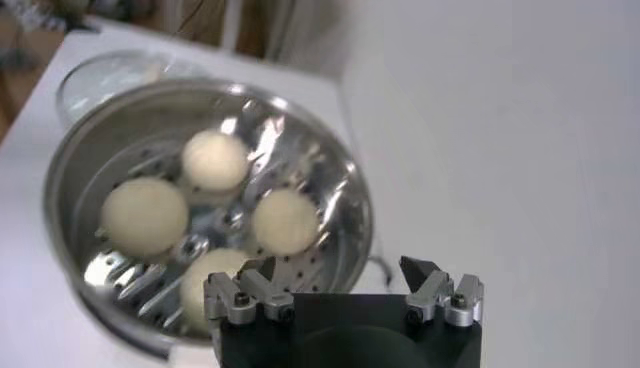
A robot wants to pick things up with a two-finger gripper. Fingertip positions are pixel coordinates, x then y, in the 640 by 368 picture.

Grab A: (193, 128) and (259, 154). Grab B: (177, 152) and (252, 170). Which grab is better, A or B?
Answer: B

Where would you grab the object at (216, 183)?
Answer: [[179, 150], [249, 179]]

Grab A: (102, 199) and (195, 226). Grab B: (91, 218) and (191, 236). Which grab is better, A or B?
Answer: A

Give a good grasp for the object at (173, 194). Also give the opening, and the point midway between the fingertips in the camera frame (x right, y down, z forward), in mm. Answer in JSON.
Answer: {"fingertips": [[102, 200], [192, 229]], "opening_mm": 88, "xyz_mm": [-172, 27, 324]}

